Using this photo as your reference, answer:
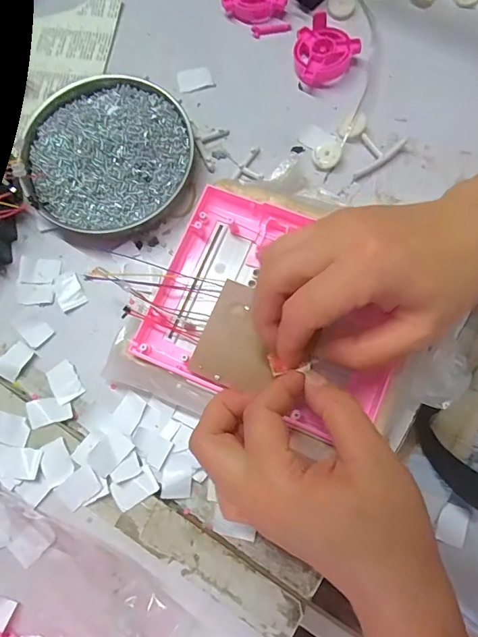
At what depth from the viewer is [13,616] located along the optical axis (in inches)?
11.16

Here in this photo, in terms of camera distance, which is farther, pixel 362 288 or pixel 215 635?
pixel 215 635

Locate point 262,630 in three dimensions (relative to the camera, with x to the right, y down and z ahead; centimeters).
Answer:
(1.5, 19.8, 27.4)

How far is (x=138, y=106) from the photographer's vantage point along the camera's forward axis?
0.352m

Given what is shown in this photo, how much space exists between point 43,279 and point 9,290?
2.9 cm

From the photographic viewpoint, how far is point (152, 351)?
0.965 ft

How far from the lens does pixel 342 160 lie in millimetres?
355

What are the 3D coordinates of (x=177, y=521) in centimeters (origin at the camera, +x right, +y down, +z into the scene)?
(-4.1, 13.6, 29.1)

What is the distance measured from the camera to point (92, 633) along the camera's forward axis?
0.918 ft

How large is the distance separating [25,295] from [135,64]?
0.225m

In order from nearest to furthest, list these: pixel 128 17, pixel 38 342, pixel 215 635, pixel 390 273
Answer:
pixel 390 273
pixel 215 635
pixel 38 342
pixel 128 17

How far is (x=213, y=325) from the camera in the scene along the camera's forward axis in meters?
0.293

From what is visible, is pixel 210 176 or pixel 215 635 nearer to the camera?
pixel 215 635

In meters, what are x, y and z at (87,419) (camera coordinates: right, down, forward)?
(-0.111, 0.074, 0.318)

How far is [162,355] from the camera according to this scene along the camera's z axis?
29.3 cm

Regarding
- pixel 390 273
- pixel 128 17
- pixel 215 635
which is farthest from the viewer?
pixel 128 17

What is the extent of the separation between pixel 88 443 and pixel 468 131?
384 mm

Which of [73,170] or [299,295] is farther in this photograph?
[73,170]

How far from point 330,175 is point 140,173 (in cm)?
15.4

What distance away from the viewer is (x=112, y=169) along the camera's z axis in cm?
35.1

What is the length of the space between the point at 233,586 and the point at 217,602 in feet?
0.047

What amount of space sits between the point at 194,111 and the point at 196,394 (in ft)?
0.797

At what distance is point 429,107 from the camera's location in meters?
0.364
